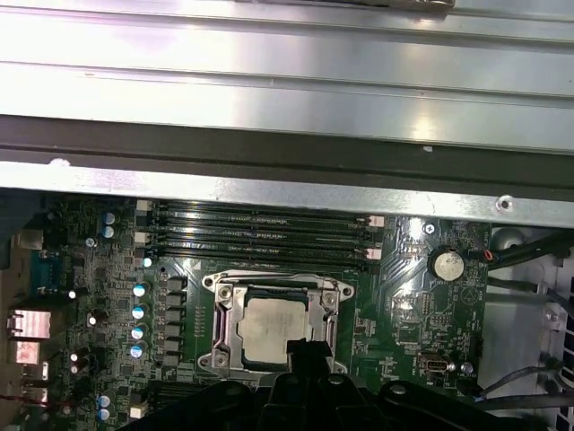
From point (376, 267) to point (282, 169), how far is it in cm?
15.2

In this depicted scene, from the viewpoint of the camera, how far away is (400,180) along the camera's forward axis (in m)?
0.093

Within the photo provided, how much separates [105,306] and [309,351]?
6.64 inches

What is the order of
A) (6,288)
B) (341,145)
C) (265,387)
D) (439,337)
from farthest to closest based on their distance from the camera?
(439,337), (6,288), (265,387), (341,145)

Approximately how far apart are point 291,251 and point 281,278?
0.76 inches

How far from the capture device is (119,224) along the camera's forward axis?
0.797ft

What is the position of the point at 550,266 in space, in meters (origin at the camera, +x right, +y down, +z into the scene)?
(0.196, 0.034, 0.261)

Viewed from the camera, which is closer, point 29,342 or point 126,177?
point 126,177

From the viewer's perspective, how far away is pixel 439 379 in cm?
24.5

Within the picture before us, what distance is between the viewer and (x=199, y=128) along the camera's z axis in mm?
91

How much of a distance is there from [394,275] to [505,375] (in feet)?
0.392

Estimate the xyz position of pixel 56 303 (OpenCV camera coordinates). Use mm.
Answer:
(-150, 55, 229)

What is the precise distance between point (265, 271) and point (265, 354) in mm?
55

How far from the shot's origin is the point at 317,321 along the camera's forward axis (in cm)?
23.9

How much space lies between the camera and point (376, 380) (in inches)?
9.82

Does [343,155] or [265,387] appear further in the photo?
[265,387]

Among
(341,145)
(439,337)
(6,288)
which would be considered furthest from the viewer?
(439,337)

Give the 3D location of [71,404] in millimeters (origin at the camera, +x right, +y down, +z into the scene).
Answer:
(-148, 127, 241)

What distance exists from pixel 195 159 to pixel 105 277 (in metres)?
0.192

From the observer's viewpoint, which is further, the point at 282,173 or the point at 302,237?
the point at 302,237

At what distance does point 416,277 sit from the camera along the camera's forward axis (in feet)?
0.803

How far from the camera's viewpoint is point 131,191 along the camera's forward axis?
0.304 ft

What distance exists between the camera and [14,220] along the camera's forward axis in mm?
185
